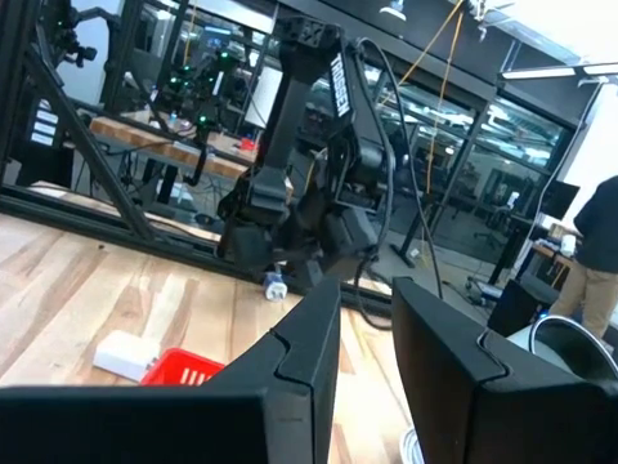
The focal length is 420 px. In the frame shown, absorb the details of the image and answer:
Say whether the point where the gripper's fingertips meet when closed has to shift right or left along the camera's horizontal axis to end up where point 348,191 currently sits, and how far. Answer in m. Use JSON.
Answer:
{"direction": "right", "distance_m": 0.028}

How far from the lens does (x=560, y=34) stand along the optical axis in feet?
12.939

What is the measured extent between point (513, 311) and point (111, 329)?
337.6 cm

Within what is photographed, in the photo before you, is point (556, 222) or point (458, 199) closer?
point (556, 222)

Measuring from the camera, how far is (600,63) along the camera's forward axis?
394.2cm

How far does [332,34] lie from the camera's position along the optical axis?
54.9cm

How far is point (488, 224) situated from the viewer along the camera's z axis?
4.772 m

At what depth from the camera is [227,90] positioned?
1952 mm

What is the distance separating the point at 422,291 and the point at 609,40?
4872 mm

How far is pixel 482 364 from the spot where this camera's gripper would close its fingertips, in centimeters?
4.8

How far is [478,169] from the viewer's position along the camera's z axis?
464.7cm

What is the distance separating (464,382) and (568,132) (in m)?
5.500

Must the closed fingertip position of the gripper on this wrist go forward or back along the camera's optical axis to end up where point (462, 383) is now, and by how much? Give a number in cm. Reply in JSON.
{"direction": "back", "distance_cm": 4.6}

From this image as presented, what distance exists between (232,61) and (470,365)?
2103 mm

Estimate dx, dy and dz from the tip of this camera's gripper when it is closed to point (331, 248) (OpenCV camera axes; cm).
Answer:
(0.9, 0.1, 37.9)

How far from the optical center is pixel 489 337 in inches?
2.74

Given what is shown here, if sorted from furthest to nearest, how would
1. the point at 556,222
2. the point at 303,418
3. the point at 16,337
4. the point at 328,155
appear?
the point at 556,222 → the point at 328,155 → the point at 16,337 → the point at 303,418

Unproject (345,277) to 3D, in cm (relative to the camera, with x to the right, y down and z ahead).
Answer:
(4.4, 5.4, 49.8)

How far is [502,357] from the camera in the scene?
2.47 inches

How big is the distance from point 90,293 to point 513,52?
504.4cm

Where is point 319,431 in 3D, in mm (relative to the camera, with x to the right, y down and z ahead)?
(2, 33, 70)

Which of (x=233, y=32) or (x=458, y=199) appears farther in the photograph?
(x=458, y=199)

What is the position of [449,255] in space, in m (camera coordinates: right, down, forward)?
(1.628, 0.274, 4.745)

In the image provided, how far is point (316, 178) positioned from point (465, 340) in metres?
0.464

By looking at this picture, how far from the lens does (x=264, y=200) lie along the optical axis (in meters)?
0.632

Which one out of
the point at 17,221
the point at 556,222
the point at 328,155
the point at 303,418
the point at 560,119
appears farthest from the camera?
the point at 560,119

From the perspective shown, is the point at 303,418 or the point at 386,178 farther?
the point at 386,178
